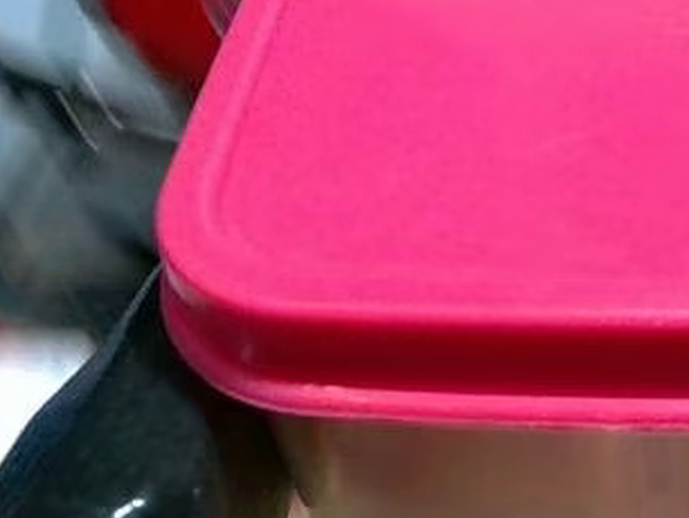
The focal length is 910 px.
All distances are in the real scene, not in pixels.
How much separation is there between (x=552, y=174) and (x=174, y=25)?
0.381 meters

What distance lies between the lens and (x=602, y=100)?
0.218 feet

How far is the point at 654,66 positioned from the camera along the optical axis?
68 millimetres

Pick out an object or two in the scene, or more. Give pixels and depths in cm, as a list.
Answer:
- pink lid (609, 100): 6.6 cm

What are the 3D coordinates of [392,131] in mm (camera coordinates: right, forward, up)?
(4, 67, 9)

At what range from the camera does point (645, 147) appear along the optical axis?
0.062 meters

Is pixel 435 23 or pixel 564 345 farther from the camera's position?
pixel 435 23

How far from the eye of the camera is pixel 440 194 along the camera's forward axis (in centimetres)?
6.2

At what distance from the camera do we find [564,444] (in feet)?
0.201

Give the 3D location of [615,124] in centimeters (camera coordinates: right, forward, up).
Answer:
(2.0, 6.5, 1.0)

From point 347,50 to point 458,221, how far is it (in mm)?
21

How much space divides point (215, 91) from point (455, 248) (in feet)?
0.081

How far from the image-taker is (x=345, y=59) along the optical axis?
0.073 metres

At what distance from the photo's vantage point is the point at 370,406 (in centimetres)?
5.9

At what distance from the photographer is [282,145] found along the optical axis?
2.64 inches

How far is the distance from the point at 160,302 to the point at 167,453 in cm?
1.2
